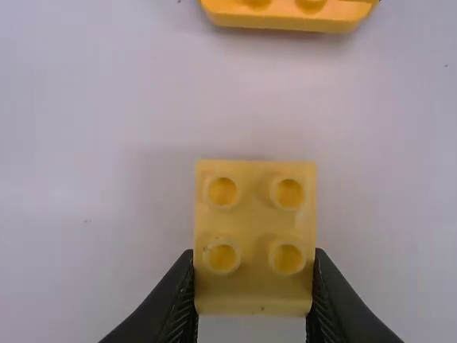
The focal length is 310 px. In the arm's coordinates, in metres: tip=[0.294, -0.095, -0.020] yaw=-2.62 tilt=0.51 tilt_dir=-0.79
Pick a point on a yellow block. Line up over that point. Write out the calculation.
Yellow block: at (255, 236)
Spot straight below the gripper: (247, 267)
Offset right in the picture ≈ 0.004 m
Offset up in the picture ≈ 0.013 m
Picture right, in the arm's axes = (cos(yaw), sin(yaw)) = (cos(-2.62), sin(-2.62)) = (-0.867, -0.498)
Picture up, in the arm's axes = (-sin(yaw), cos(yaw)) = (0.498, -0.867)
Move = offset right × picture right + offset up × picture up = 0.004 × (-0.867, -0.498) + 0.013 × (0.498, -0.867) = (0.003, -0.013) m
Goal = tip + move = (0.294, -0.095) + (0.003, -0.013) = (0.297, -0.108) m
Length of the move = √(0.003² + (-0.013)²) = 0.013 m
Lined up before the move (within 0.02 m)? 0.013 < 0.02, so yes
